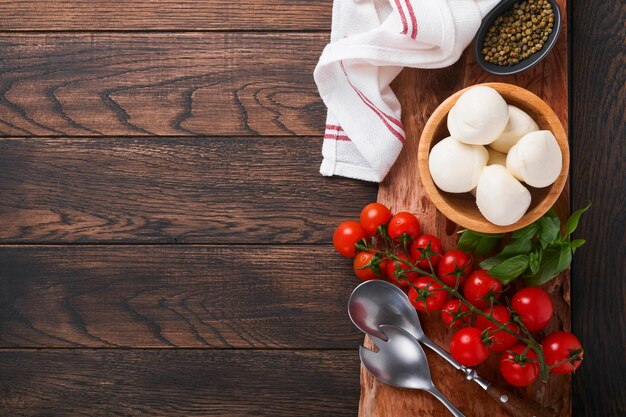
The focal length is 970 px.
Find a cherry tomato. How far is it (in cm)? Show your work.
Pixel: (533, 307)
Edge pixels: (521, 289), (545, 326)
Size in the image = √((545 - 521)² + (326 - 289)²) = 44 px
True size ≈ 3.6 cm
Distance from the camera = focal length · true size / size in the image = 970 · 3.6 / 44 = 79.4 cm
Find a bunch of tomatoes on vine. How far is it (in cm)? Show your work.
Pixel: (461, 297)
Edge pixels: (347, 221), (573, 371)
Size in the image = √((573 - 347)² + (371 - 221)²) = 271 px
True size ≈ 22.6 cm
Distance from the camera = focal length · true size / size in the image = 970 · 22.6 / 271 = 80.9 cm
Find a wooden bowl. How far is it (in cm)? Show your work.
Pixel: (467, 201)
Edge pixels: (433, 203), (557, 117)
Size in the image = √((557 - 433)² + (203 - 117)²) = 151 px
True size ≈ 12.0 cm
Distance from the camera = focal length · true size / size in the image = 970 · 12.0 / 151 = 77.1 cm
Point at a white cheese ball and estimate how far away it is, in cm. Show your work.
Pixel: (478, 116)
Edge pixels: (453, 137), (501, 97)
Size in the image = √((501 - 453)² + (137 - 97)²) = 62 px
True size ≈ 4.8 cm
Distance from the camera = focal length · true size / size in the image = 970 · 4.8 / 62 = 75.1 cm
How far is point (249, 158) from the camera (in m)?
0.892
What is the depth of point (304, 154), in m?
0.891
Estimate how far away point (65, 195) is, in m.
0.906
